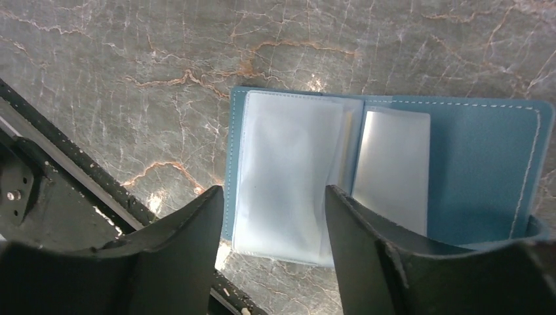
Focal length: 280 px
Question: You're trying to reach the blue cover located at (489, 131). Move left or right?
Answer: right

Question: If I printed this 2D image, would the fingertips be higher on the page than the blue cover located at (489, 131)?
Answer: no

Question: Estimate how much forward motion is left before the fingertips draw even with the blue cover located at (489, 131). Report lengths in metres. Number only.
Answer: 0.010

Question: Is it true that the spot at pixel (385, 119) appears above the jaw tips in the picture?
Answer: yes

